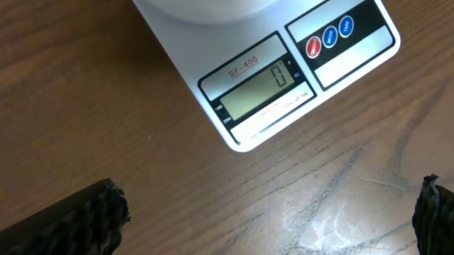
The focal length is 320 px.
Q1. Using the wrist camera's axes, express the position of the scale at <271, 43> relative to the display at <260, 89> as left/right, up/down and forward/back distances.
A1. 8 millimetres right, 32 millimetres up and 1 millimetre back

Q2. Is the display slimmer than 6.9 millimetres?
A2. no

